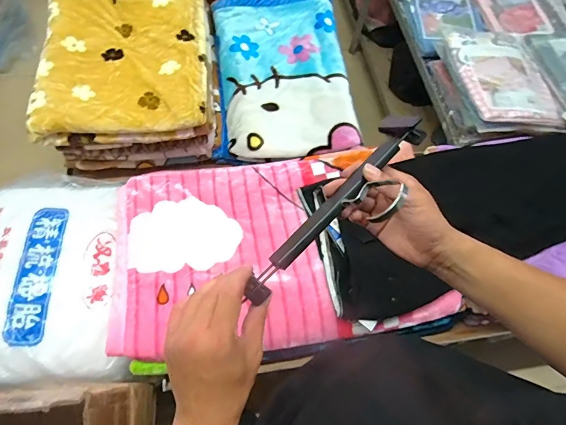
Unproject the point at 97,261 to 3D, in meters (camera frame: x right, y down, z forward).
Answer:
(-0.525, 0.139, 1.058)

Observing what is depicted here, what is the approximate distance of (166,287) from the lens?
3.077 ft

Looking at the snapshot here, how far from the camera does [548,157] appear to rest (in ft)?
3.521

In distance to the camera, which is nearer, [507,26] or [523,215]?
[523,215]

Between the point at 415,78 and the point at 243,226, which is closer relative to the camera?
the point at 243,226

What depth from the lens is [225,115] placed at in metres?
1.290

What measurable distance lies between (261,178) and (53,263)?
62.6 cm

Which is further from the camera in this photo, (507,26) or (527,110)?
(507,26)

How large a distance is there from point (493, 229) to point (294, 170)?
0.590 meters

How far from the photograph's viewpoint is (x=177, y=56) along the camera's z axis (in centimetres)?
108.2

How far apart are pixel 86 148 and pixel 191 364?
0.984m

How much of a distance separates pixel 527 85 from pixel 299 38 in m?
0.800

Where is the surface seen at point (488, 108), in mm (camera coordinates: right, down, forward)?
(652, -332, 1230)

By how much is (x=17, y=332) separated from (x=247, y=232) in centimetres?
63.8

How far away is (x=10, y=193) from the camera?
112.5 centimetres

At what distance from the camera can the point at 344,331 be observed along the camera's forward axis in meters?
0.982

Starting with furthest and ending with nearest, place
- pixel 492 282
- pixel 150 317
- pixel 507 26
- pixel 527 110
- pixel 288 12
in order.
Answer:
pixel 507 26 → pixel 288 12 → pixel 527 110 → pixel 150 317 → pixel 492 282

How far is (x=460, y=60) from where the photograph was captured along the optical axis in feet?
4.433

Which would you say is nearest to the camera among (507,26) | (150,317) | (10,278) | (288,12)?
(150,317)

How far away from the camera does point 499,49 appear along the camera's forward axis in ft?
4.459

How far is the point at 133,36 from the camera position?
3.849 ft

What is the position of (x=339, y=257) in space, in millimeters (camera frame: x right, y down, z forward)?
(145, 115, 995)

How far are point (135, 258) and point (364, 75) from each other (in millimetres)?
1766
